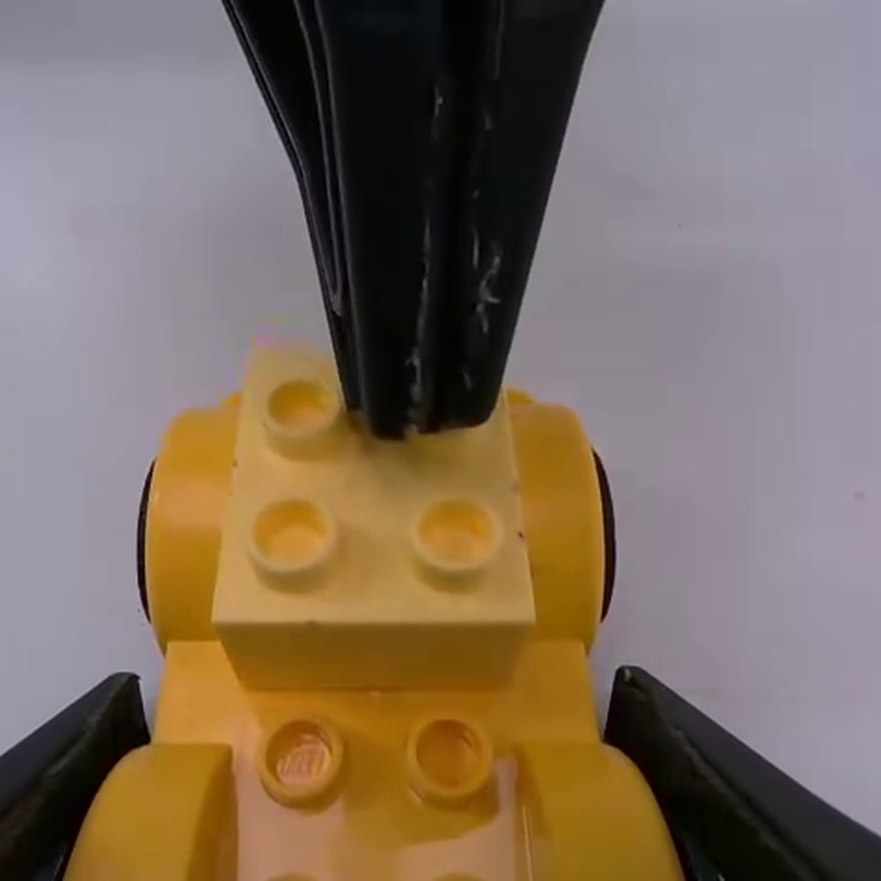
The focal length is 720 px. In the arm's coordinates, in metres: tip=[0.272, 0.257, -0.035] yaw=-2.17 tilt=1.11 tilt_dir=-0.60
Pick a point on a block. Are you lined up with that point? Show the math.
Block: pixel (375, 569)
Spot straight below the gripper: (380, 712)
Gap right in the picture: about 0.000 m
Gap up in the picture: about 0.006 m
Picture right, in the arm's axes = (cos(yaw), sin(yaw)) = (cos(-2.17), sin(-2.17)) = (-0.564, -0.826)
Picture up, in the arm's axes = (-sin(yaw), cos(yaw)) = (0.826, -0.564)
Move = gap right * picture right + gap up * picture up = 0.000 * (-0.564, -0.826) + 0.006 * (0.826, -0.564) = (0.005, -0.003) m
Target = tip + move = (0.272, 0.257) + (0.005, -0.003) = (0.277, 0.254) m
Distance to move = sqrt(0.005^2 + (-0.003)^2) = 0.006 m
Lined up (within 0.02 m)? 0.006 < 0.02, so yes
